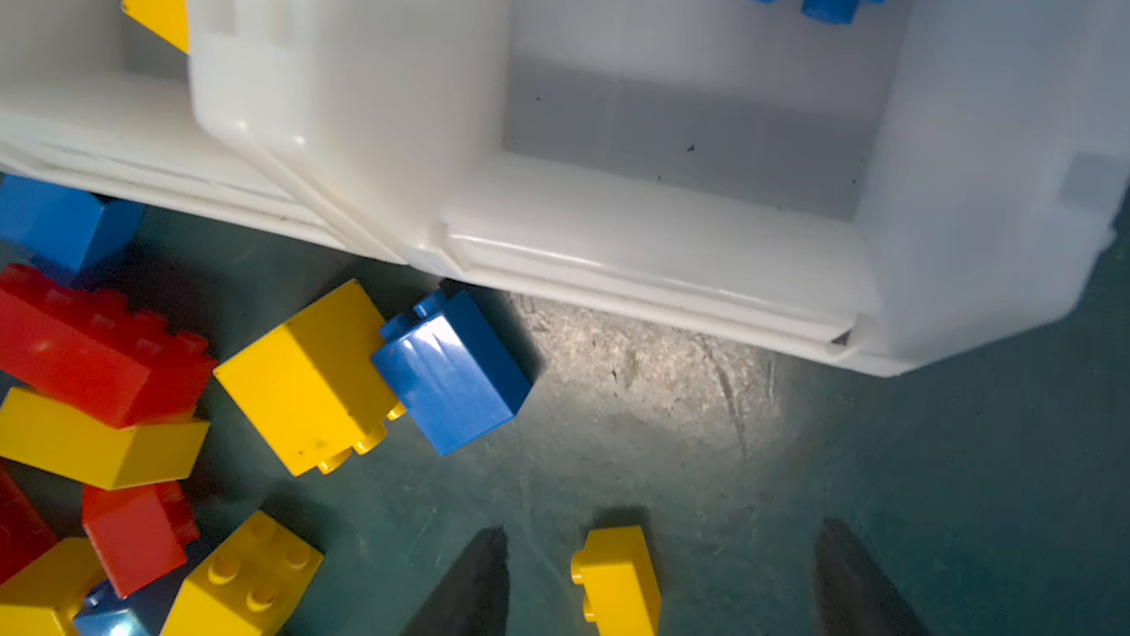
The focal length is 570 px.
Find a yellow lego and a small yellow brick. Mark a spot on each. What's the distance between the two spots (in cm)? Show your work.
Yellow lego: pixel (238, 596), depth ≈ 19.9 cm
Small yellow brick: pixel (32, 611), depth ≈ 21.2 cm
Gap across the image ≈ 8.8 cm
Depth gap = 21.2 - 19.9 = 1.3 cm
Straight-line distance = √(gap across the image² + depth gap²) = √(8.8² + 1.3²) = 8.9 cm
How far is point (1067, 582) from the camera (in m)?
0.178
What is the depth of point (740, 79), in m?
0.147
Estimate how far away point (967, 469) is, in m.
0.172
